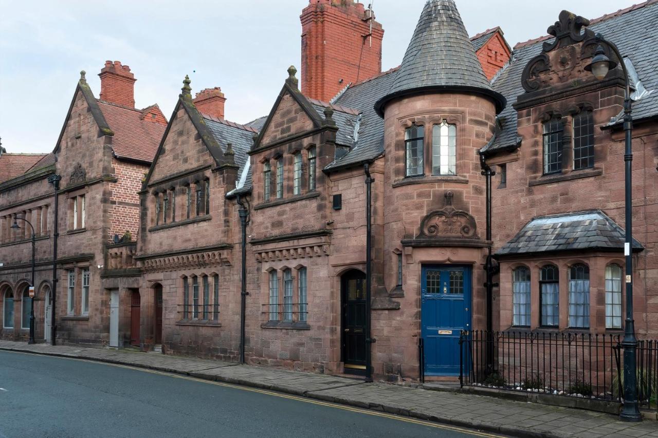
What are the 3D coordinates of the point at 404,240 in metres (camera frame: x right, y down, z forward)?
(1.92, 0.55, 17.64)

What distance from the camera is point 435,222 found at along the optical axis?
17.7 meters

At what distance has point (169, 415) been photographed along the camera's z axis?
13.0m

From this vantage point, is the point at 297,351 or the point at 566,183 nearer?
the point at 566,183

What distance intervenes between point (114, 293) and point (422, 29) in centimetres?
1988

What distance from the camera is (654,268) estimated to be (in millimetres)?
14172

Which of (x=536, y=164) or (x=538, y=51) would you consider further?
(x=538, y=51)

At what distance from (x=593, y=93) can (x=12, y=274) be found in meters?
34.5

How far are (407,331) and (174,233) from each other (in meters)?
13.1

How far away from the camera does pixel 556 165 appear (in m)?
16.5

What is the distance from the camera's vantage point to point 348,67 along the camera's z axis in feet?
95.3

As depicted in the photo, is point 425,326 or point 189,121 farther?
point 189,121

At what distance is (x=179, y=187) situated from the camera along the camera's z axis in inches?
1084

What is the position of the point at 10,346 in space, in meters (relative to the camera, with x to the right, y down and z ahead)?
(-15.48, 6.21, 33.66)

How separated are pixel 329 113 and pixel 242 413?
10196 mm

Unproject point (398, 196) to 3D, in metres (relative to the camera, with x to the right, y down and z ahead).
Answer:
(1.83, -0.60, 18.31)

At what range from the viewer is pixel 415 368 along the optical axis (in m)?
17.4

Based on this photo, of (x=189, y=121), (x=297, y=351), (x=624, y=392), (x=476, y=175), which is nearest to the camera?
(x=624, y=392)

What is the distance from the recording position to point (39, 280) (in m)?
37.2

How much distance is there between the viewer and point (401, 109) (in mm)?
18531

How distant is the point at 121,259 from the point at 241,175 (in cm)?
940

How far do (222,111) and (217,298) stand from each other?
13179 mm

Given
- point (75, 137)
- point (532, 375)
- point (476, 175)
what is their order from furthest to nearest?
point (75, 137)
point (476, 175)
point (532, 375)
